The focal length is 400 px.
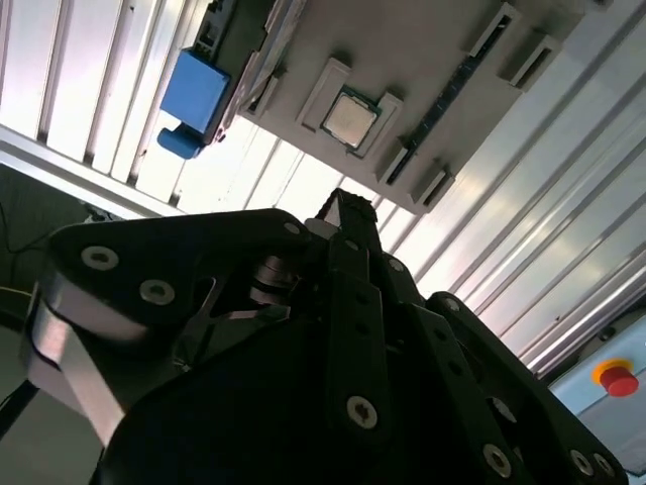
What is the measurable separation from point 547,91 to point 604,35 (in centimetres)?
4.8

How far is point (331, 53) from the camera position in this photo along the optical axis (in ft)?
0.951

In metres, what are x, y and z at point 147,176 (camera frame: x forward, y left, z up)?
(0.355, 0.154, 0.057)

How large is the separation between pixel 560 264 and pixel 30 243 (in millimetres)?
1605

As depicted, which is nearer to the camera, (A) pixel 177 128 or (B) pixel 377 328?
(B) pixel 377 328

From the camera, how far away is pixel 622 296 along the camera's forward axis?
39.5 centimetres

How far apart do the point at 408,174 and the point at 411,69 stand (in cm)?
8.2

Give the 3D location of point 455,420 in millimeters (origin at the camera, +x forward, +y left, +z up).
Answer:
(72, -24, -32)

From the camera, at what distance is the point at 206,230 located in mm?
94

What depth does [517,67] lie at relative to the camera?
27.6 centimetres

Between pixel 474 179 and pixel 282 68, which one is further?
pixel 474 179

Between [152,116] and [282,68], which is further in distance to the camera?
[152,116]

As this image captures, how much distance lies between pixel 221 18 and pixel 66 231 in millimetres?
114

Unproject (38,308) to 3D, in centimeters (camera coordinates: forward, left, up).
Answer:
(7.3, 5.2, -1.3)

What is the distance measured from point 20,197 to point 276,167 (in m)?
1.354

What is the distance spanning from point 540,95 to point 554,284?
18.9 cm

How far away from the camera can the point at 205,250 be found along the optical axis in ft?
0.289

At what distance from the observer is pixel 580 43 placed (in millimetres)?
288

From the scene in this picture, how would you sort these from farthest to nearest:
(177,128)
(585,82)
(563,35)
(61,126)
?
(61,126) > (585,82) > (563,35) > (177,128)

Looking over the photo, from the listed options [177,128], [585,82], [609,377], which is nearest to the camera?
[177,128]

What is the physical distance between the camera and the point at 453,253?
1.253 ft

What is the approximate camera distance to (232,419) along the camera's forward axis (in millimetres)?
61

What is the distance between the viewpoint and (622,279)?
15.26 inches
